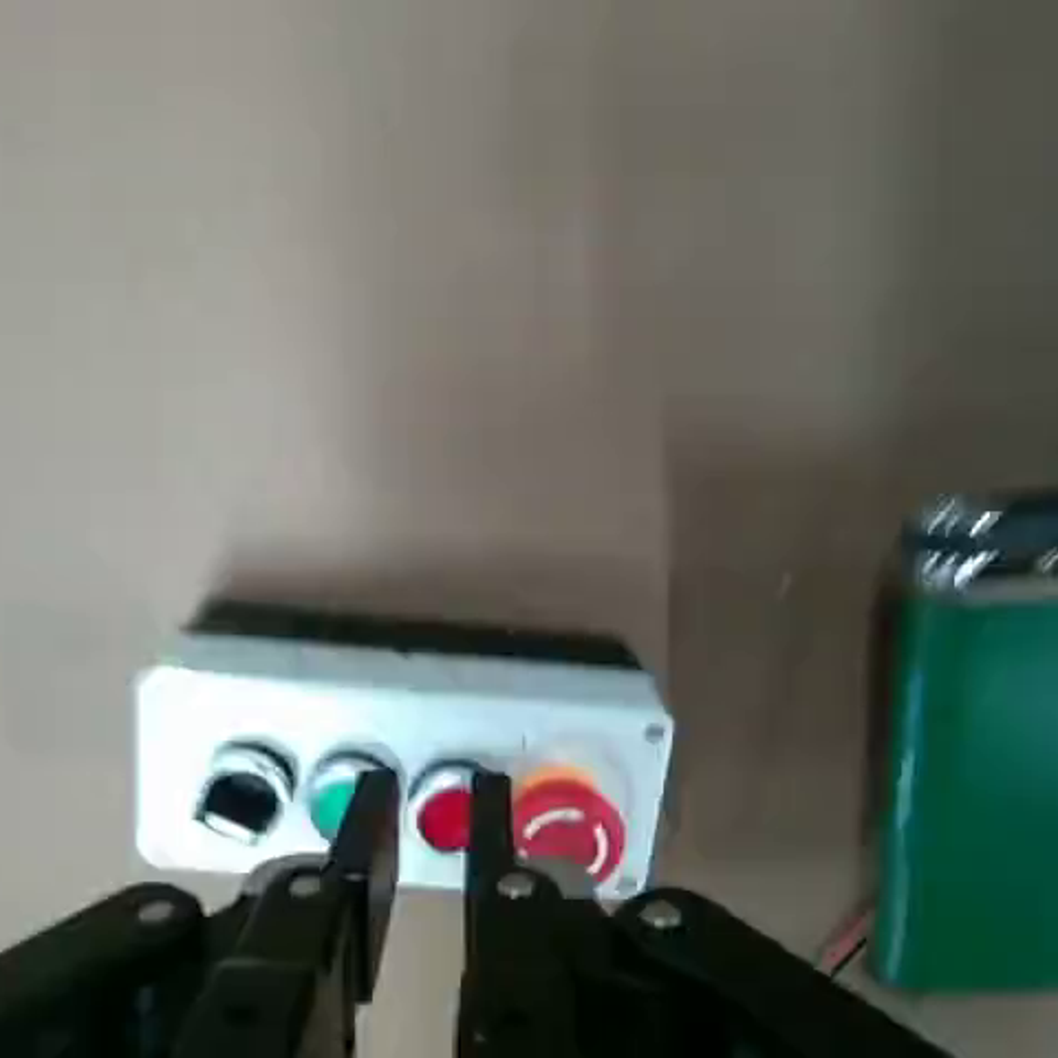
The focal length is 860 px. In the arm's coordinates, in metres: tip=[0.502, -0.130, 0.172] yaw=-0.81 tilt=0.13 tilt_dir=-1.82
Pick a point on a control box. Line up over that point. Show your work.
Control box: at (402, 710)
Going straight down, the gripper lands at: (435, 565)
Error right in the picture ≈ -0.011 m
Error up in the picture ≈ -0.029 m
Picture right, in the arm's axes = (cos(yaw), sin(yaw)) = (cos(-0.81), sin(-0.81)) = (0.689, -0.724)
Picture up, in the arm's axes = (-sin(yaw), cos(yaw)) = (0.724, 0.689)
Move = error right × picture right + error up × picture up = -0.011 × (0.689, -0.724) + (-0.029) × (0.724, 0.689) = (-0.029, -0.012) m
Goal = tip + move = (0.502, -0.130) + (-0.029, -0.012) = (0.473, -0.142) m
Length of the move = √((-0.029)² + (-0.012)²) = 0.031 m
Lined up before moving (within 0.02 m)? 0.031 ≥ 0.02, so no
